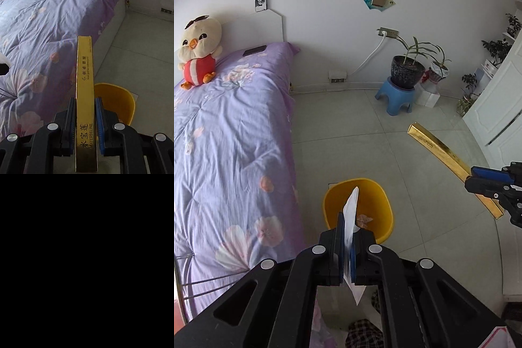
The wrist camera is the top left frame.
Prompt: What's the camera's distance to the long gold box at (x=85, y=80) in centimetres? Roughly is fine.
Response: About 13cm

